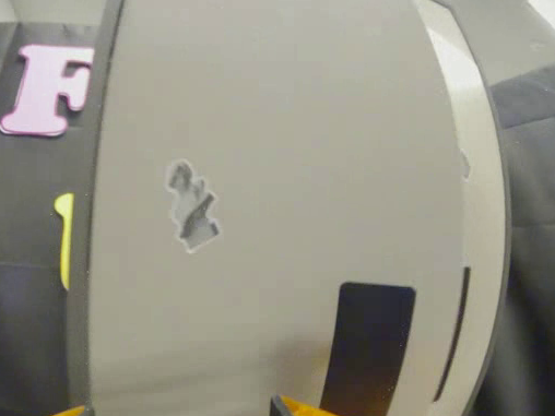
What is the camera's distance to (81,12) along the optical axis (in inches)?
75.31

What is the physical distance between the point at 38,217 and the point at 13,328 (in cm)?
31.2

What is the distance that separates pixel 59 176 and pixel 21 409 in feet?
2.24

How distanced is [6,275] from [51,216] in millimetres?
200

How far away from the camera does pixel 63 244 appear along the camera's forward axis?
700 mm

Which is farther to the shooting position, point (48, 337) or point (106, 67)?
point (48, 337)

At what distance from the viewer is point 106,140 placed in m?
0.28

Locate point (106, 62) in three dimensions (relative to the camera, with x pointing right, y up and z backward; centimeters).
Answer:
(-15.3, 16.6, -28.3)

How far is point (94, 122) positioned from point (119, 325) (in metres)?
0.21

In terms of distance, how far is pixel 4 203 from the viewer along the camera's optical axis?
63.8 cm

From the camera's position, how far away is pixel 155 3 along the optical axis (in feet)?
0.95

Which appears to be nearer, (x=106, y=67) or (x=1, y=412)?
(x=106, y=67)

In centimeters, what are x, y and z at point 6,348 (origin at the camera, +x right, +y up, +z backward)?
(-59.0, -36.6, -54.7)

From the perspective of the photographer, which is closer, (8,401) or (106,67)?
(106,67)

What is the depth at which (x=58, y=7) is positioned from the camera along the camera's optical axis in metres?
1.78

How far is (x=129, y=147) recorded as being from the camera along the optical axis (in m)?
0.27

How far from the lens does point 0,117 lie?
67.0 centimetres

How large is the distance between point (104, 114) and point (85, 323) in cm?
22.1

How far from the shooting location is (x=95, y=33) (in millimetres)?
862

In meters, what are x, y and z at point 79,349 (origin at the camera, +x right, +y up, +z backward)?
(-0.171, -0.147, -0.252)

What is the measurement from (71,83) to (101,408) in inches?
36.09
